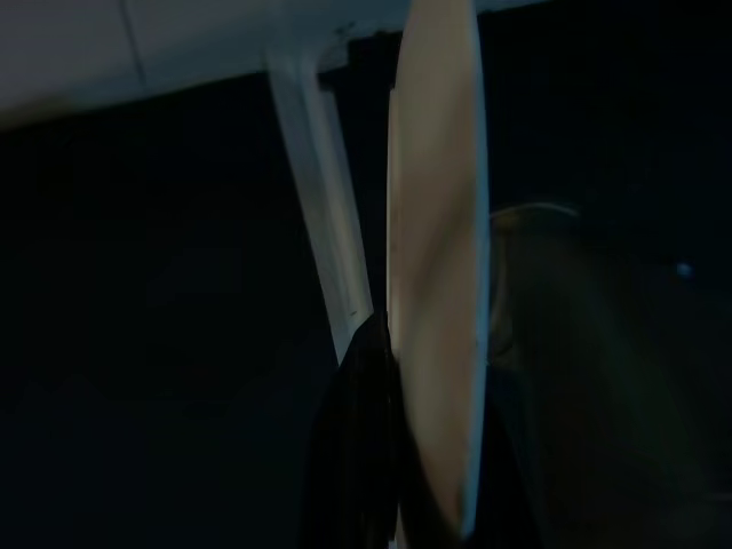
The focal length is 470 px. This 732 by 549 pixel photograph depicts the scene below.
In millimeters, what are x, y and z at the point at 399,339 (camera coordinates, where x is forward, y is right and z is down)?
(80, 5, 12)

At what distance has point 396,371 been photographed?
7.8 cm

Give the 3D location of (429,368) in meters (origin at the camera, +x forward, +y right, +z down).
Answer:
(0.065, 0.008, 0.014)

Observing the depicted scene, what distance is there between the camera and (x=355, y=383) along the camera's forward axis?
0.243 ft

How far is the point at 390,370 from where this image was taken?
77 mm

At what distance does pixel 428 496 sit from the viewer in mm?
63

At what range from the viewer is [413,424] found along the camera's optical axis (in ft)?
0.23

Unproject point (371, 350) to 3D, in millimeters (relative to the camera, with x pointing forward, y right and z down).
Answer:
(81, 0, 14)

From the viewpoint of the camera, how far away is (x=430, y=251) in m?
0.07

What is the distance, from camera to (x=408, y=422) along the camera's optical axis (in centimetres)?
7.1

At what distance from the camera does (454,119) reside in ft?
0.20

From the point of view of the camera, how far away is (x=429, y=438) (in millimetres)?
64
